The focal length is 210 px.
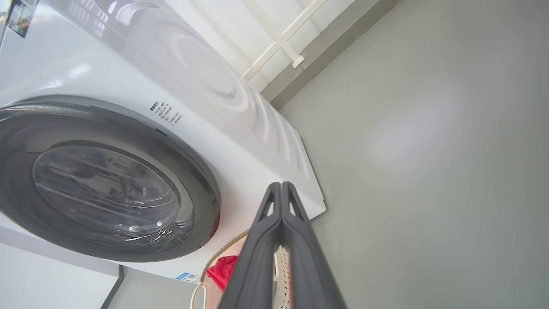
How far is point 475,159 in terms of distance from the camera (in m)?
0.440

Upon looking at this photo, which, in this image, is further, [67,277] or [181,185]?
[67,277]

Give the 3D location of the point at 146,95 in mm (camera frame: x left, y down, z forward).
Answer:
(216, -131, 355)

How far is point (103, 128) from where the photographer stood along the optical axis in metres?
0.346

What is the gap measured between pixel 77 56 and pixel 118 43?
0.201 ft

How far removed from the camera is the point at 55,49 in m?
0.296

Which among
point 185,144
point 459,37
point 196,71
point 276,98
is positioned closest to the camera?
point 185,144

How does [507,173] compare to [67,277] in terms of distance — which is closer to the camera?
[507,173]

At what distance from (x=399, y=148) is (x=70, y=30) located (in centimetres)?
72.6

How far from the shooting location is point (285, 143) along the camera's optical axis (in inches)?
27.08

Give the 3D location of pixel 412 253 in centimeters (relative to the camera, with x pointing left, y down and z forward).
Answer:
(-29.2, 17.3, 43.4)

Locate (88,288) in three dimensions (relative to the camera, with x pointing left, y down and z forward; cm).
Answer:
(146.3, 92.8, 160.0)

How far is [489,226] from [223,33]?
1389 mm

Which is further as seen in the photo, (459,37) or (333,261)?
(459,37)

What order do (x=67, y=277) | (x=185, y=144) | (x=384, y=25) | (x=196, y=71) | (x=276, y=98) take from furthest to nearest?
1. (x=67, y=277)
2. (x=276, y=98)
3. (x=384, y=25)
4. (x=196, y=71)
5. (x=185, y=144)

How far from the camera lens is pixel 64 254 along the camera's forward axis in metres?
1.509

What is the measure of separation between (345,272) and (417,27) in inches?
37.27

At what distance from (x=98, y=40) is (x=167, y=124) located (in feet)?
0.507

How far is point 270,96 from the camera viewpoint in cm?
128.1

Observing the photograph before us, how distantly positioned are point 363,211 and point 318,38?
1.138 meters

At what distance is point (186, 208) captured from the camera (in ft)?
1.657

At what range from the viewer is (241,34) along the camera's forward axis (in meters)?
1.196

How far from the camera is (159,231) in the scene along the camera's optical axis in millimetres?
575
